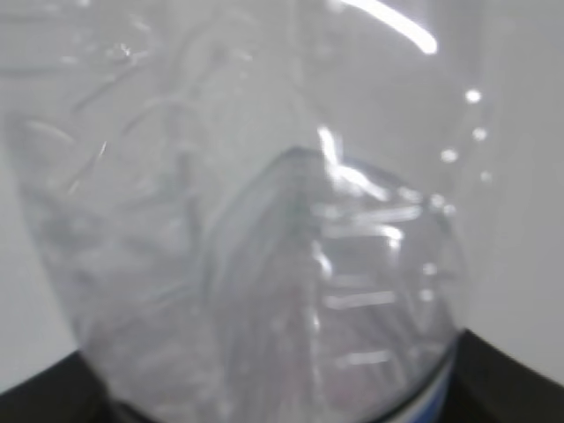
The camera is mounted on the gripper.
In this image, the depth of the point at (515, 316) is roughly 220 millimetres.
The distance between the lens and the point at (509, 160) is 245 millimetres.
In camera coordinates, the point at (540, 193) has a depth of 236 millimetres.
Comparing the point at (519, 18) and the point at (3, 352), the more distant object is the point at (519, 18).
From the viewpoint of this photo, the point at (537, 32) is 264 millimetres away.
